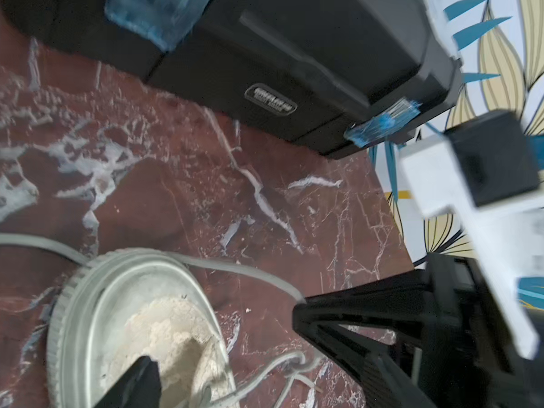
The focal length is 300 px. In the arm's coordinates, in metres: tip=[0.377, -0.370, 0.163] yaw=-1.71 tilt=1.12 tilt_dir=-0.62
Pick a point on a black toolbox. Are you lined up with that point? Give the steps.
Black toolbox: pixel (312, 43)
Spot straight below the gripper: (103, 362)
Error right in the picture ≈ 0.065 m
Error up in the picture ≈ 0.203 m
Picture right, in the arm's axes = (cos(yaw), sin(yaw)) = (cos(-1.71), sin(-1.71)) = (-0.139, -0.990)
Picture up, in the arm's axes = (-sin(yaw), cos(yaw)) = (0.990, -0.139)
Move = error right × picture right + error up × picture up = 0.065 × (-0.139, -0.990) + 0.203 × (0.990, -0.139) = (0.192, -0.093) m
New position = tip + move = (0.377, -0.370) + (0.192, -0.093) = (0.569, -0.463) m
Distance to move = √(0.192² + (-0.093)²) = 0.213 m
Lined up (within 0.02 m)? 0.213 ≥ 0.02, so no
